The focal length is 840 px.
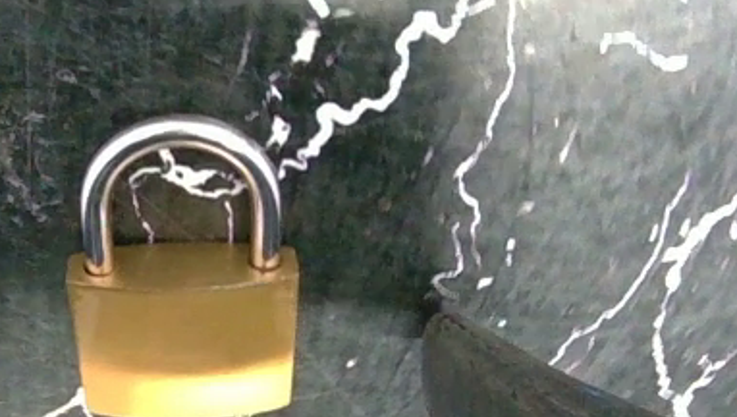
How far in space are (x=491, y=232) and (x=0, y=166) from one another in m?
0.080

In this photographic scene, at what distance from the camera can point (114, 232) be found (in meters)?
0.131

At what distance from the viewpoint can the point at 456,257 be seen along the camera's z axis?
0.146m

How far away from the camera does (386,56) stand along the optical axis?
0.120 m

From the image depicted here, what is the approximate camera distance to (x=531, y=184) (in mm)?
138

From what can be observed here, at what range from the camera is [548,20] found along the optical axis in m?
0.120

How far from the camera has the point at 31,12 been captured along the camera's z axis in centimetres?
10.6

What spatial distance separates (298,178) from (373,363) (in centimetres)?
4.7

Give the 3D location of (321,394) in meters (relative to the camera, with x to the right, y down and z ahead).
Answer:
(-0.010, 0.036, 0.164)

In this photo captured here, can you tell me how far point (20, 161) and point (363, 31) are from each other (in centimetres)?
5.4

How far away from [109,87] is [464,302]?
2.89 inches

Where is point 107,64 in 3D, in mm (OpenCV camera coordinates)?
(-36, -20, 113)

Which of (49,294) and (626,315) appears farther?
(626,315)

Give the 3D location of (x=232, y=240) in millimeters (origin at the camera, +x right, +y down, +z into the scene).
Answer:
(-23, 5, 136)

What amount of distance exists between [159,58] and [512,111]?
0.052 metres

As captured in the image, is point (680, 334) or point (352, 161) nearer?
point (352, 161)

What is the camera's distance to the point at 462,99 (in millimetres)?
126

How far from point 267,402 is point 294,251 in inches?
1.06

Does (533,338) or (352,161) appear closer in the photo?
(352,161)

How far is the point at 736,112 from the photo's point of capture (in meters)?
0.136

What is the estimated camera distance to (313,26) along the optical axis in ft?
0.377
